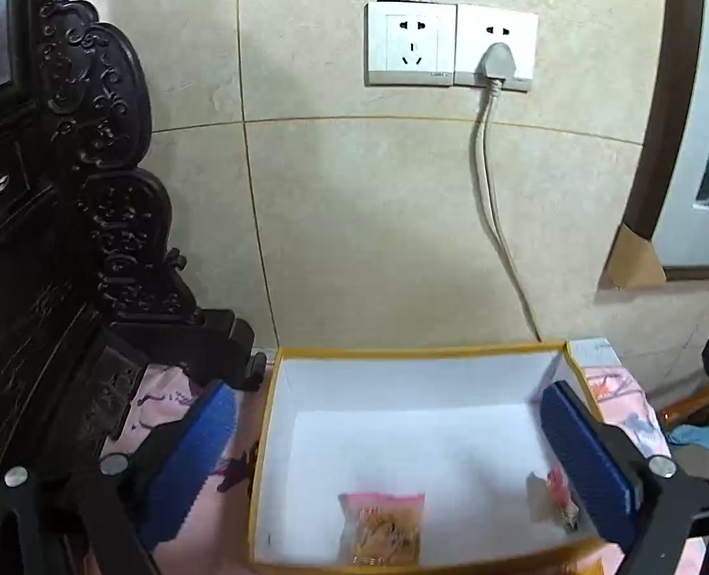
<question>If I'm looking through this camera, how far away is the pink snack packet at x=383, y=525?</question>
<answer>33.1 cm.</answer>
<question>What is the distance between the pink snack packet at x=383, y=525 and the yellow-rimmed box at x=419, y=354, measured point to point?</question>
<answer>18.1 cm.</answer>
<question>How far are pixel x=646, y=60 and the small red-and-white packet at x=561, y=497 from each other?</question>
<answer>51.2 cm.</answer>
